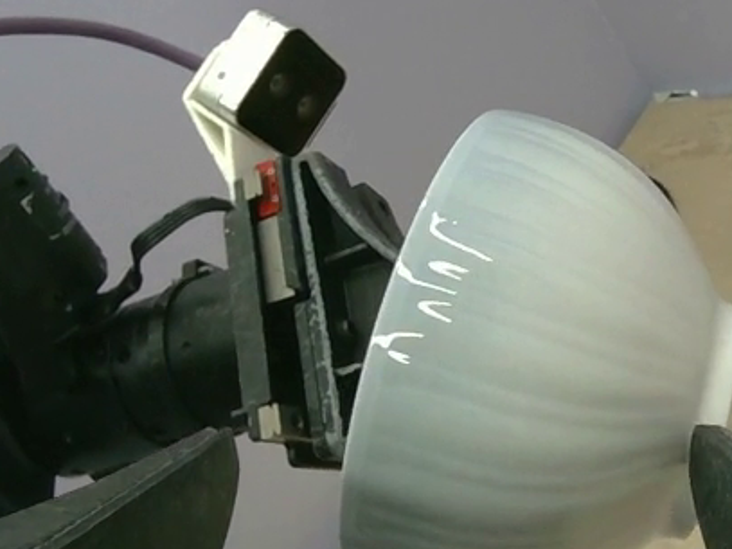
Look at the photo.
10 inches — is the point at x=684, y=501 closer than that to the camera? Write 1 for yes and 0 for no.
1
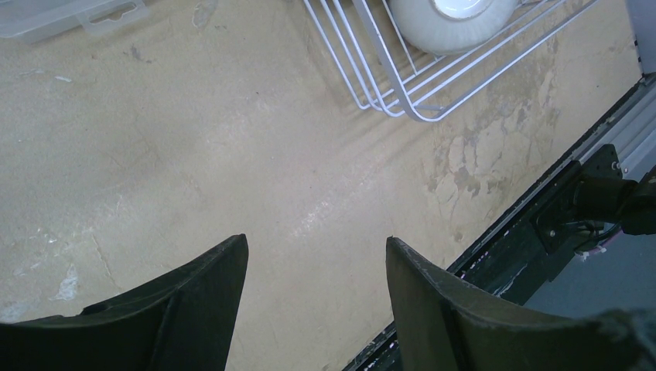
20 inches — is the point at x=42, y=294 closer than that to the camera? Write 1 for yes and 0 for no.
1
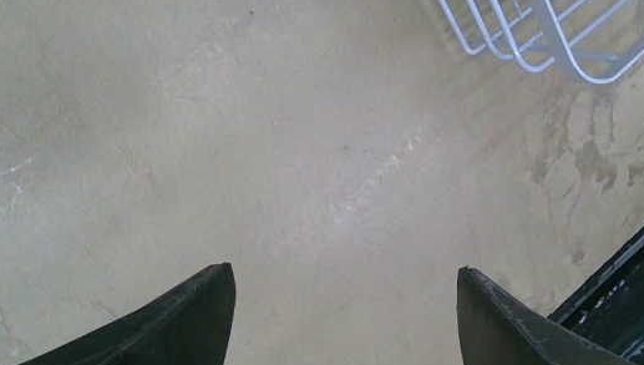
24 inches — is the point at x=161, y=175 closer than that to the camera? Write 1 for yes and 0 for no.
1
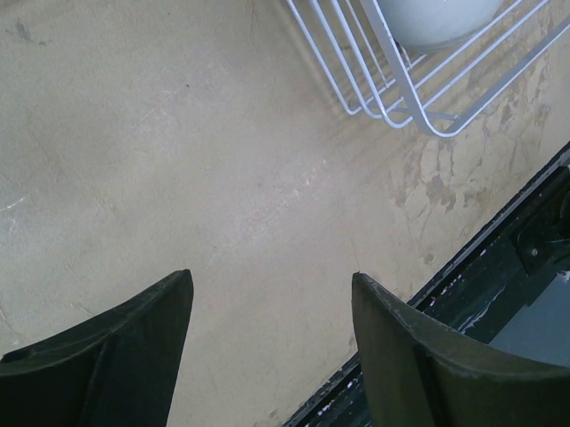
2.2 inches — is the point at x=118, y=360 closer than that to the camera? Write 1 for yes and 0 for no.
0
